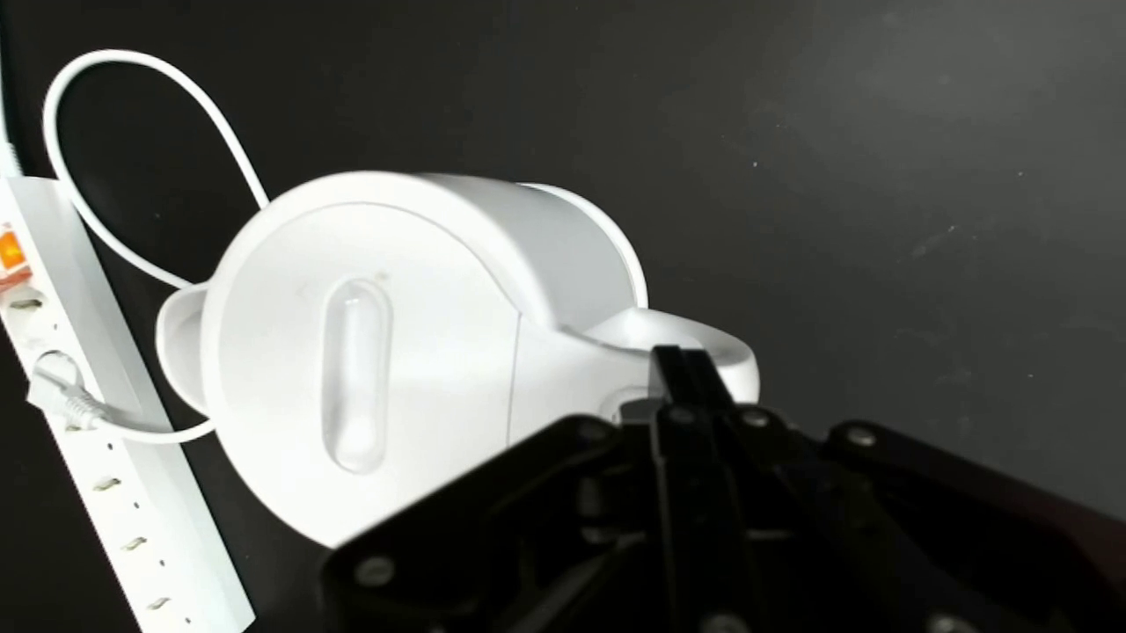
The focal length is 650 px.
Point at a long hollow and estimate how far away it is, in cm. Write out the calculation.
Position in the image: (355, 388)
Edges: (350, 471), (360, 279)
Span in pixels = √((360 − 350)² + (471 − 279)²) = 192 px
Real span ≈ 6.0 cm
Depth = focal length × real span / span in pixels = 650 × 6.0 / 192 = 20.3 cm
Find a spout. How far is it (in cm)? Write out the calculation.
Position in the image: (181, 351)
Edges: (180, 289), (182, 399)
Span in pixels = √((182 − 180)² + (399 − 289)²) = 110 px
Real span ≈ 3.7 cm
Depth = focal length × real span / span in pixels = 650 × 3.7 / 110 = 21.9 cm
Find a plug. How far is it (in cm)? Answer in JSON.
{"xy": [57, 392], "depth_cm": 38.7}
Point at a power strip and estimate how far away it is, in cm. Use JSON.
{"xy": [131, 377], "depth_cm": 42.5}
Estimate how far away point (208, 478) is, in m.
0.439
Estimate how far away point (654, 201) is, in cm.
34.4
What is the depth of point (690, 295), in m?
0.347
